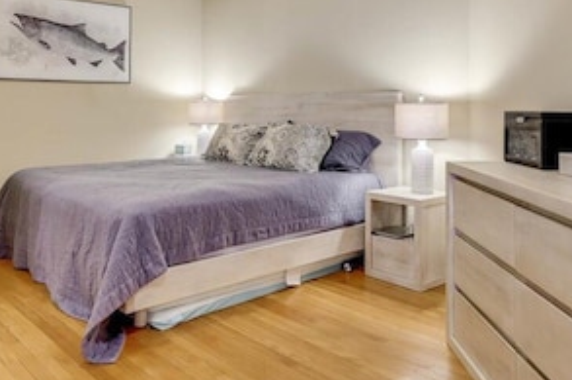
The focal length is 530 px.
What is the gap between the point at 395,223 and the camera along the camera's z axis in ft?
12.1

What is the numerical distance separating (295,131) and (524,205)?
2290 mm

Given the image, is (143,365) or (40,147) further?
(40,147)

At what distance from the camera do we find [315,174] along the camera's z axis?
11.7 feet

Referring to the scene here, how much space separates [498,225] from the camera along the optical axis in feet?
6.41

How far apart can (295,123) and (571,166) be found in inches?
101

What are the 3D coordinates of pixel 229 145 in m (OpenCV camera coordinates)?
(-0.47, -0.39, 4.29)

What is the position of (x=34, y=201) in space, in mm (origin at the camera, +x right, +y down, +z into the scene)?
(-1514, 52, 3153)

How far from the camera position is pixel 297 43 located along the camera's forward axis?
14.8 ft

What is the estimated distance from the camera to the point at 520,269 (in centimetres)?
180

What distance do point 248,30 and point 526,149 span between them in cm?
336

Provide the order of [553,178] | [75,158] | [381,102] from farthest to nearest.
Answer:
[75,158], [381,102], [553,178]

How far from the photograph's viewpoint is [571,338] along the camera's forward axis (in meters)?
1.51

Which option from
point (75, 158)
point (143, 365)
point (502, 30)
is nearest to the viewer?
point (143, 365)

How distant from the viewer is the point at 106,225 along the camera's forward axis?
2477 mm

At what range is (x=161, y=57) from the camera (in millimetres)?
5169

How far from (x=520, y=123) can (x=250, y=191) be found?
4.72 ft

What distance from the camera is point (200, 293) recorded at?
276 centimetres

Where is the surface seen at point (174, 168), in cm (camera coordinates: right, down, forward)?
(-83, -18, 388)

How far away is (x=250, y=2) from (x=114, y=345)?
3.54 meters

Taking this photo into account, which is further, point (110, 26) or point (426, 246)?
point (110, 26)

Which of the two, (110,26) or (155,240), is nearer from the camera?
(155,240)

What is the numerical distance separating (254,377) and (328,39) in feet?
9.35
